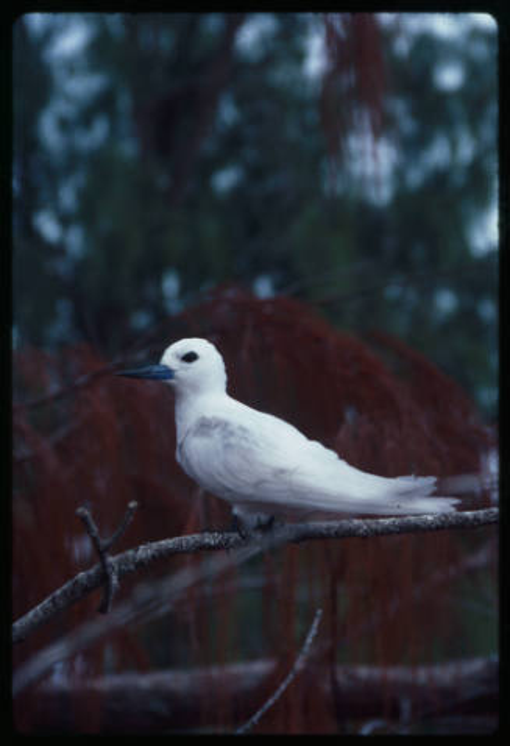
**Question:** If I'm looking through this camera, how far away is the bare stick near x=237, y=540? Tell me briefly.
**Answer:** Roughly 1.13m.

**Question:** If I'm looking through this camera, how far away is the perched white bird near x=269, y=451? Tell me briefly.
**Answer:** Roughly 1.13m.

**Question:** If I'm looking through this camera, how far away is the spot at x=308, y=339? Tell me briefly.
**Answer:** Roughly 1.42m.

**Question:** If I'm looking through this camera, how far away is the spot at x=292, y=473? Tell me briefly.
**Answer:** Roughly 1.11m.

